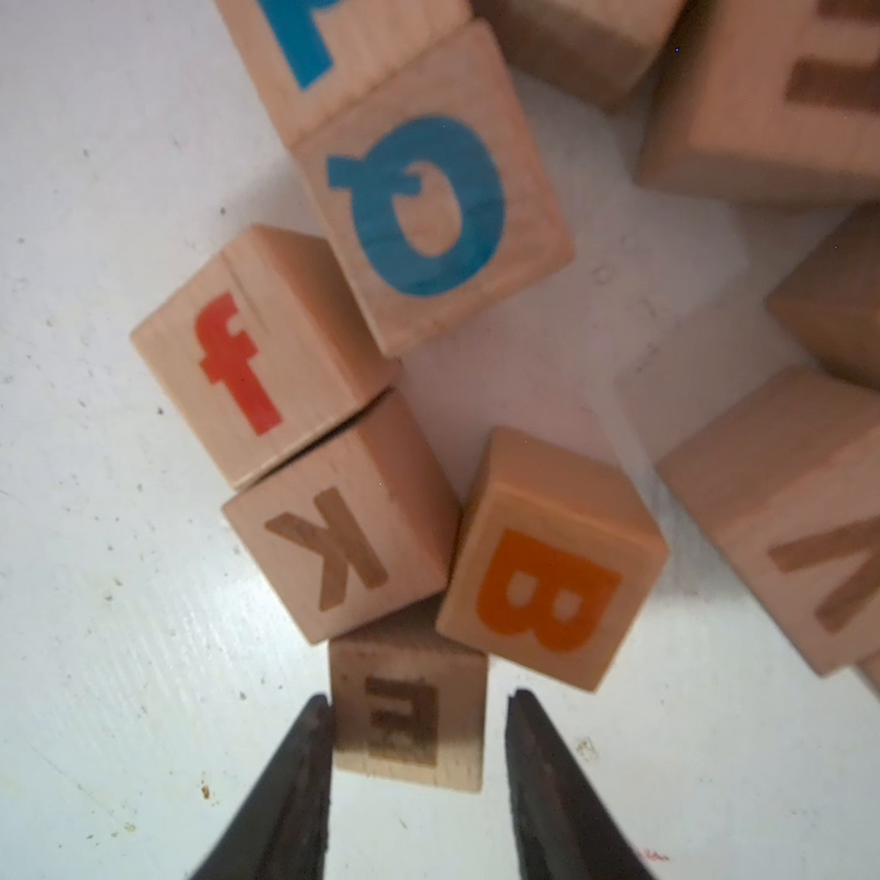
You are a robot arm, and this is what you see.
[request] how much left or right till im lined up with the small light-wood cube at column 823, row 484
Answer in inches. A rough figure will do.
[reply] 2 to the right
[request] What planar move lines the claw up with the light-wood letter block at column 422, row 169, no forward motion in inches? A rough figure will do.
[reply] 0 to the left / 3 up
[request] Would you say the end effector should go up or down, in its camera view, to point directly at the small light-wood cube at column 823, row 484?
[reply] up
